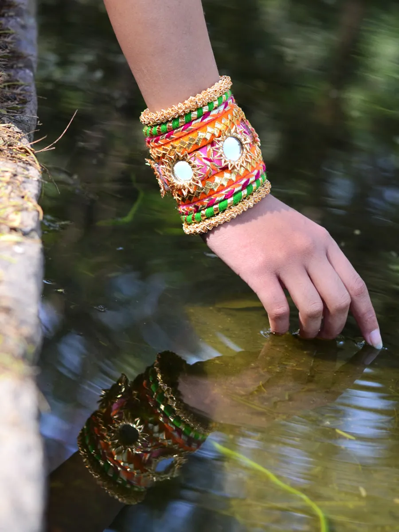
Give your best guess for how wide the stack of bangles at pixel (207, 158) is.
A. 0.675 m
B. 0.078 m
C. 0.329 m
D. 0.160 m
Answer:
B.
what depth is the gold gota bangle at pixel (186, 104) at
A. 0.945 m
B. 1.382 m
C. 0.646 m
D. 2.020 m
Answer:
C.
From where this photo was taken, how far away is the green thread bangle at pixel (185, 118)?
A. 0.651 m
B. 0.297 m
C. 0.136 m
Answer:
A.
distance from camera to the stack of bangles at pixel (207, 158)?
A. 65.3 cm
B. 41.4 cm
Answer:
A.
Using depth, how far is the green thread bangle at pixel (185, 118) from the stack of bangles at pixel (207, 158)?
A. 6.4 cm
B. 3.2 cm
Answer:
B.
